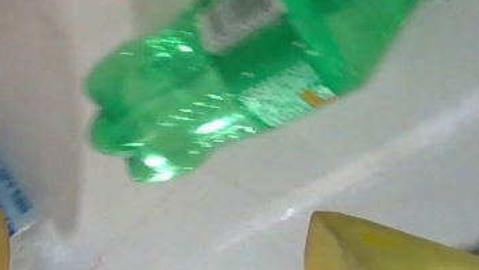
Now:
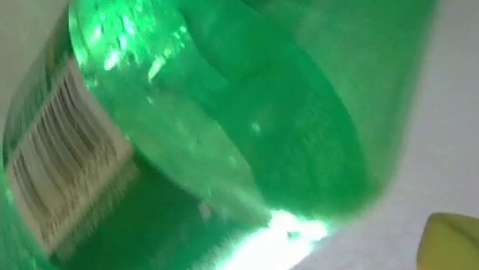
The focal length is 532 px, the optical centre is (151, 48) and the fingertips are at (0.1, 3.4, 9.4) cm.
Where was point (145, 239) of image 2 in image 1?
[263, 55]
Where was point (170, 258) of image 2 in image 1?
[270, 66]
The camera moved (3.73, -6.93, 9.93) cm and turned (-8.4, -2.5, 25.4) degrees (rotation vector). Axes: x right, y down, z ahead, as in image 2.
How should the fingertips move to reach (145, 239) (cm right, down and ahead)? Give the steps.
Same point in image 1: (263, 55)
Lens distortion: small
With the camera's turn undone = (263, 55) rotated by (8.4, 2.5, -25.4) degrees = (263, -77)
Parallax in y = -77 - 239 = -316 px
Pixels from centre = -77 - 48 = -125 px
Depth = (focal length * move down - pixels from centre * move ahead) / parallax = (532 * (-6.93) - (-125) * 9.93) / (-316) = (-3686.76 - (-1241.25)) / (-316) = -2445.51 / (-316) = 7.7 cm
Right of the camera = (x - centre x) * depth / focal length = (145 - 151) * 7.7 / 532 = -0.1 cm
Down from the camera = (y - centre y) * depth / focal length = (239 - 48) * 7.7 / 532 = 2.8 cm
From the fingertips = (right, down, depth) - fingertips = (-0.1, 2.8, 7.7) - (0.1, 3.4, 9.4) = (-0.2, -0.6, -1.7) cm
If I closed now, would that point be between the fingertips? maybe
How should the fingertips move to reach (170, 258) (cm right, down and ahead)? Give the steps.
Same point in image 1: (270, 66)
Lens distortion: small
With the camera's turn undone = (270, 66) rotated by (8.4, 2.5, -25.4) degrees = (274, -69)
Parallax in y = -69 - 258 = -327 px
Pixels from centre = -69 - 48 = -117 px
Depth = (focal length * move down - pixels from centre * move ahead) / parallax = (532 * (-6.93) - (-117) * 9.93) / (-327) = (-3686.76 - (-1161.81)) / (-327) = -2524.95 / (-327) = 7.7 cm
Right of the camera = (x - centre x) * depth / focal length = (170 - 151) * 7.7 / 532 = 0.3 cm
Down from the camera = (y - centre y) * depth / focal length = (258 - 48) * 7.7 / 532 = 3.0 cm
From the fingertips = (right, down, depth) - fingertips = (0.3, 3.0, 7.7) - (0.1, 3.4, 9.4) = (0.2, -0.4, -1.7) cm
If I closed now, would that point be between the fingertips? maybe
